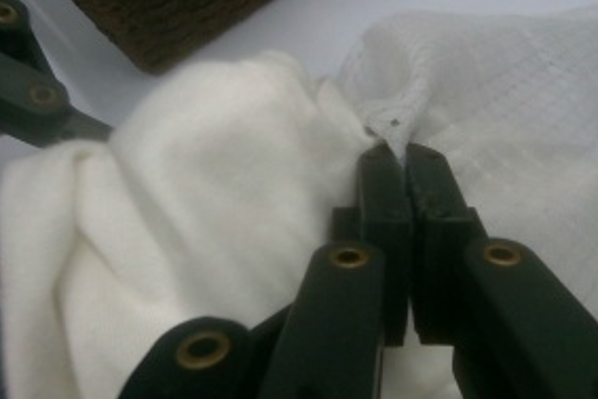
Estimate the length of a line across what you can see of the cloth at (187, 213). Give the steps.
Physical span ~ 9.6 cm
Opposite edges: (1, 317), (358, 120)
Span in the image = sqrt((358 - 1)**2 + (317 - 120)**2) = 408 px
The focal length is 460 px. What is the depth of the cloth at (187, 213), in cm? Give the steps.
Distance = focal length * physical span / span in the image = 460 * 9.6 / 408 = 10.8 cm
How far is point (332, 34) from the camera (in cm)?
33.0
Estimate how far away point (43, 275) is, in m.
0.090
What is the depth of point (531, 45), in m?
0.207
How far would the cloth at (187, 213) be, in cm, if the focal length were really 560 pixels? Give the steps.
Distance = focal length * physical span / span in the image = 560 * 9.6 / 408 = 13.2 cm
